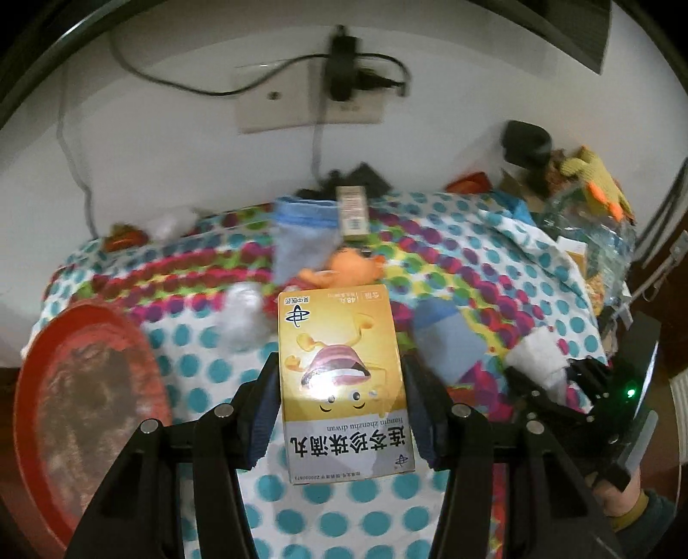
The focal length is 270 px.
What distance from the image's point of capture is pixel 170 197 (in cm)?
29.4

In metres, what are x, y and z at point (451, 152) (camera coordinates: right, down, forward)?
(0.164, -0.210, 0.338)

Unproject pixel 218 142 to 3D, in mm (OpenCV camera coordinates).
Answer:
(-151, -180, 257)

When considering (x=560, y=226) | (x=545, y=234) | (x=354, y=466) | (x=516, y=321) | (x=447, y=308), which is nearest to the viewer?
(x=354, y=466)

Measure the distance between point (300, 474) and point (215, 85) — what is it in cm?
33.6

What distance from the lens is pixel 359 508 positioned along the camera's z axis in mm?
160

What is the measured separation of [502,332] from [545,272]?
0.150 meters

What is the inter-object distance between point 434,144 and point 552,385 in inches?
13.31

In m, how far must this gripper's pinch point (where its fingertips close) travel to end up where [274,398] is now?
0.044

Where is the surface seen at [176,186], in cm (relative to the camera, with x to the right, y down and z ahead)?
(-22.4, -14.2, 28.6)

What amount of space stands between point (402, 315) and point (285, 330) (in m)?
0.174

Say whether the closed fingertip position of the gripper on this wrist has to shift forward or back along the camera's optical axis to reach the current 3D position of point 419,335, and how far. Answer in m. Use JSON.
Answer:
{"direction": "forward", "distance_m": 0.093}

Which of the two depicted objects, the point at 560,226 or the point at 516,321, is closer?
the point at 516,321

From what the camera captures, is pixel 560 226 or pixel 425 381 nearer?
pixel 425 381

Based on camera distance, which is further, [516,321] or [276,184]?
[276,184]

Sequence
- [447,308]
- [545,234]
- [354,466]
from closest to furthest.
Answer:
[354,466]
[447,308]
[545,234]

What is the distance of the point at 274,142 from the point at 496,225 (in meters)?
0.314

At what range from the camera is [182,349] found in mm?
228

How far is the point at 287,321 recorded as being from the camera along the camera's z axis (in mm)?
115

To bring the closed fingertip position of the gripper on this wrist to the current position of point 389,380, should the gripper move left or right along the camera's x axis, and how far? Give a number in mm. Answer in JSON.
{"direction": "right", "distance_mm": 19}

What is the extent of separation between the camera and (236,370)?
22.3cm

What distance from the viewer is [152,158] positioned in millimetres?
239

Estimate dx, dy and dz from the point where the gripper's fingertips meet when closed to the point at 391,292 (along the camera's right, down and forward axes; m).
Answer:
(0.052, -0.034, 0.149)

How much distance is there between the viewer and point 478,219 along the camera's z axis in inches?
14.21

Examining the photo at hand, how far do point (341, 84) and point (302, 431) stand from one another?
10.74 inches

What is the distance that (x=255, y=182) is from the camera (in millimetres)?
320

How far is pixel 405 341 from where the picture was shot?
247mm
